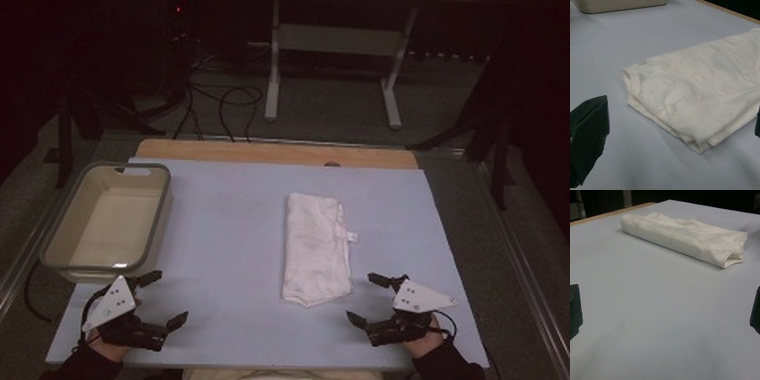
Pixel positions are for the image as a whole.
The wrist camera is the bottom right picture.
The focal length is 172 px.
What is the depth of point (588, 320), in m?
0.185
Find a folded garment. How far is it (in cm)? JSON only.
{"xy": [688, 235], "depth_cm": 31.2}
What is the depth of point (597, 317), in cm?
18.8
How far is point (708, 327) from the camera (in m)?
0.179
